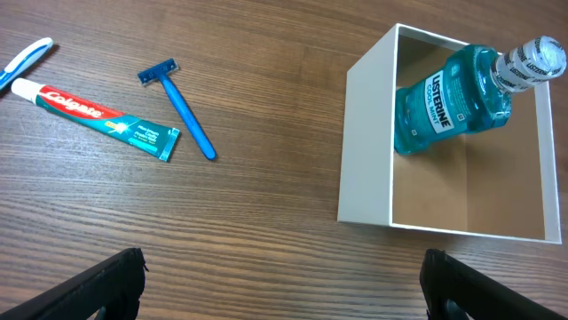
Does a leftward nudge carry the Listerine bottle seen at <456, 103> toward the centre or away from the centre of the image? Answer: Toward the centre.
Sweeping the Listerine bottle seen at <456, 103> farther from the toothpaste tube: fingers go on which side of the Listerine bottle seen at <456, 103>, right or left, in the camera view? Answer: Left.
Should someone push the toothpaste tube rightward, as the camera sees it, to bring it within the gripper's reach? Answer: Yes.
